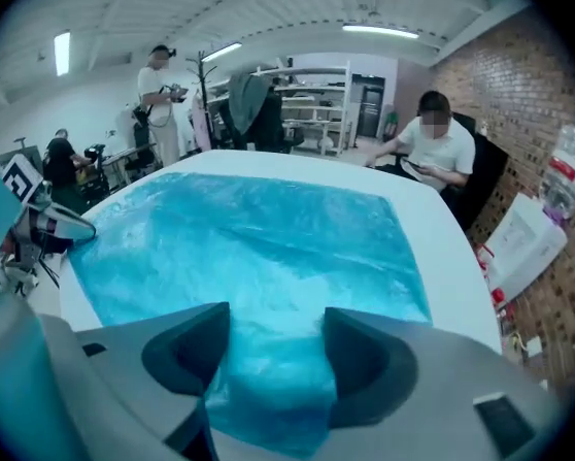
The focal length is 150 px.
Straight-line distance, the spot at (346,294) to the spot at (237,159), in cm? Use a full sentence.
The vector from the spot at (346,294) to the spot at (237,159) has a length of 49 cm.
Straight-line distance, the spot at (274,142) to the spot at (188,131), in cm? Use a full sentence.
The vector from the spot at (274,142) to the spot at (188,131) has a length of 392 cm.
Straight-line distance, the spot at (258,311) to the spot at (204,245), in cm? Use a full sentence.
The vector from the spot at (258,311) to the spot at (204,245) has a length of 8 cm.
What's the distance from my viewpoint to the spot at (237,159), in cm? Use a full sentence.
From the viewpoint of this photo, the spot at (237,159) is 46 cm away.
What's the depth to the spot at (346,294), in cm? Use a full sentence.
The spot at (346,294) appears at a camera distance of 11 cm.
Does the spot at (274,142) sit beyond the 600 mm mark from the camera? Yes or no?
yes
